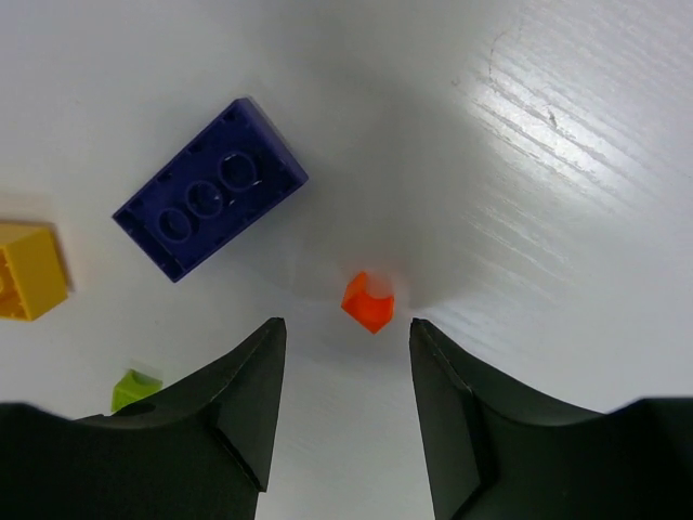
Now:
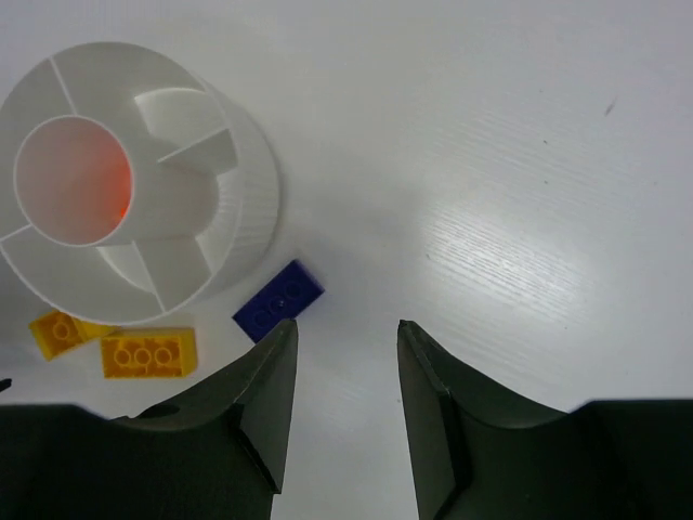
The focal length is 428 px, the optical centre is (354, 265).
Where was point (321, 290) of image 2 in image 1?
[298, 179]
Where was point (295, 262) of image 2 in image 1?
[242, 107]
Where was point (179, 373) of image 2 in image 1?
[20, 313]
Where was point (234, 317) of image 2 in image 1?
[119, 216]
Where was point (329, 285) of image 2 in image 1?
[319, 166]
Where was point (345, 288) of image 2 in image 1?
[354, 177]
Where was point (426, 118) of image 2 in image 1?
out of view
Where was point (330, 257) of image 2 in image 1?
[325, 101]
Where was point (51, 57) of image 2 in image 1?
out of view
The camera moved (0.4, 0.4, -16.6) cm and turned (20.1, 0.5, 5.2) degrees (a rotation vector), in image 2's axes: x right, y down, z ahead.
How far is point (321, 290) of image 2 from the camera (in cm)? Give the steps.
In image 1: (298, 179)
Lens distortion: small
With the camera's turn undone = (298, 179) rotated by (-20.1, -0.5, -5.2) degrees = (294, 336)
Disparity in y = 336 - 290 = 46 px
Pixels from centre = 336 - 265 = 71 px
Depth = (focal length · move down - pixels from centre · move ahead) / disparity = (428 · 0.4 - 71 · (-16.6)) / 46 = (171.2 - (-1178.6)) / 46 = 1349.8 / 46 = 29.3 cm
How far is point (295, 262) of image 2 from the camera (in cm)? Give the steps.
In image 1: (242, 107)
Lens distortion: small
With the camera's turn undone = (242, 107) rotated by (-20.1, -0.5, -5.2) degrees = (238, 274)
Disparity in x = 238 - 295 = -57 px
Pixels from centre = 238 - 354 = -116 px
Depth = (focal length · move right - pixels from centre · move ahead) / disparity = (428 · 0.4 - (-116) · (-16.6)) / (-57) = (171.2 - 1925.6) / (-57) = -1754.4 / (-57) = 30.8 cm
